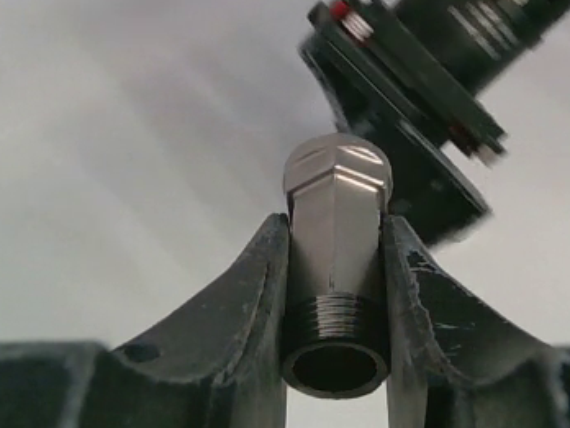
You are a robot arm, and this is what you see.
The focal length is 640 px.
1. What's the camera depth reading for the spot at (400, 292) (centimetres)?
10.2 cm
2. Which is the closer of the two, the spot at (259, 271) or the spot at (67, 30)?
the spot at (259, 271)
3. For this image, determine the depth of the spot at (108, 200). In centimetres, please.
37.6 cm
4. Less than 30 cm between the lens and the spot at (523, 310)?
no
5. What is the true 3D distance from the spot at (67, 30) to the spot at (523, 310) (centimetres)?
34.4 cm
